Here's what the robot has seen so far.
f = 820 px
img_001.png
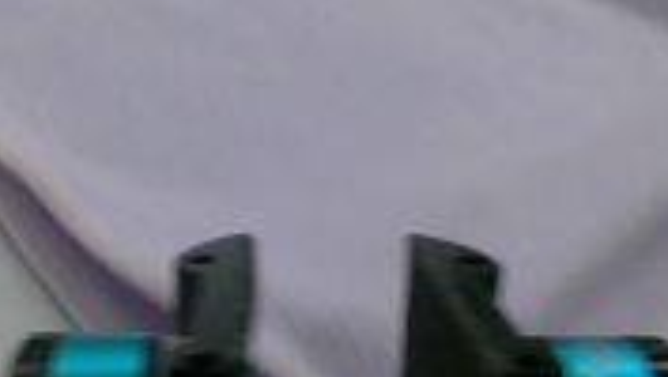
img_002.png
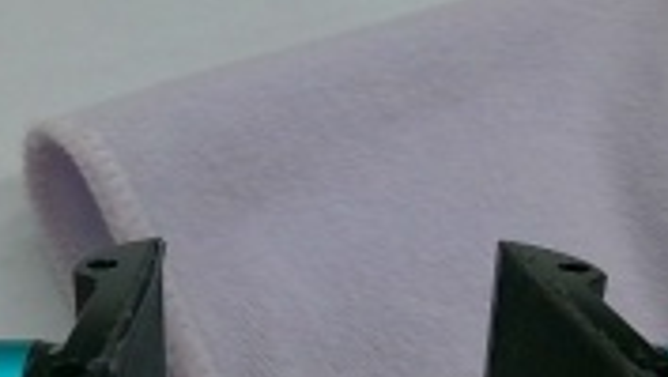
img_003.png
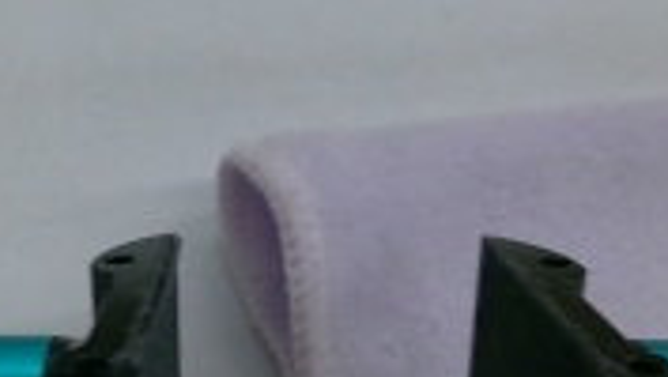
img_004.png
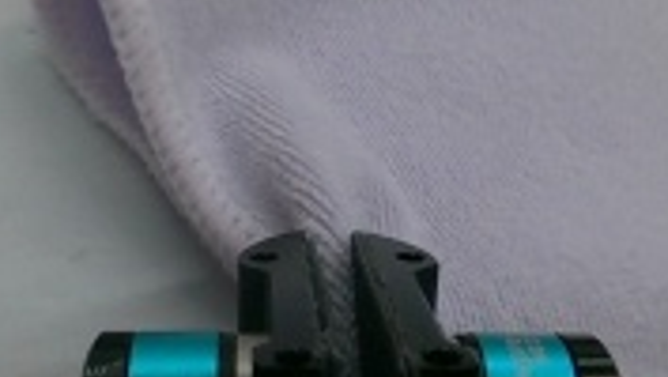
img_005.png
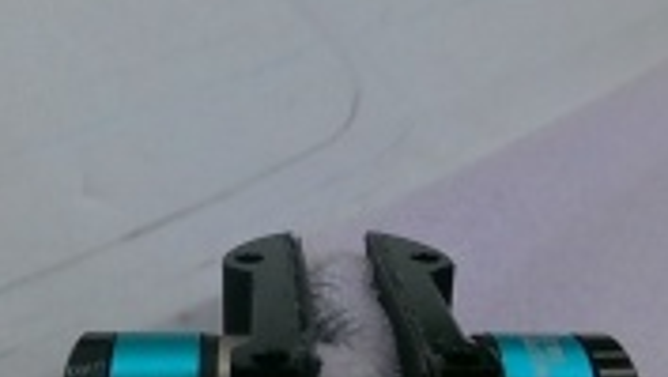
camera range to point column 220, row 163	6 inches
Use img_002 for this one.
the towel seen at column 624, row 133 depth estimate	8 inches
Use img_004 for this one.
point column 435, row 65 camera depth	6 inches
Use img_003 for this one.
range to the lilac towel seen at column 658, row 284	7 inches
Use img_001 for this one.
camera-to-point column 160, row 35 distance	8 inches
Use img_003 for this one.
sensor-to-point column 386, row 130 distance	6 inches
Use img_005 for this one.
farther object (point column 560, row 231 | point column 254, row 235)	point column 560, row 231
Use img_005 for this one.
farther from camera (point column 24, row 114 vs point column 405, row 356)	point column 24, row 114
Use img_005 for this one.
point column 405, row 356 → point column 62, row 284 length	3 inches
